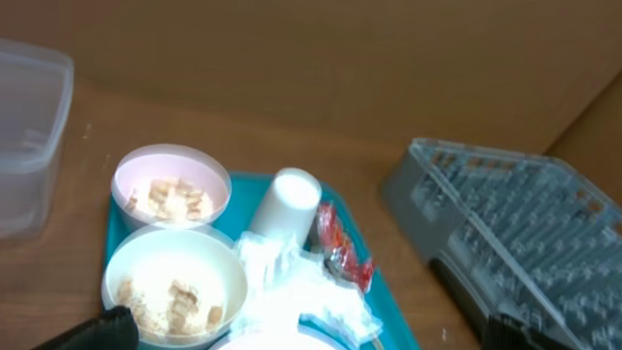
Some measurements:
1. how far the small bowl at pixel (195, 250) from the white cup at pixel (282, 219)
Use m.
0.096 metres
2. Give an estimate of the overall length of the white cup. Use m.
0.085 metres
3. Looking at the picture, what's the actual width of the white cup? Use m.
0.059 metres
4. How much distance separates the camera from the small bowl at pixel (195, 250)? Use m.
0.354 metres
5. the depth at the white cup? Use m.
0.396 metres
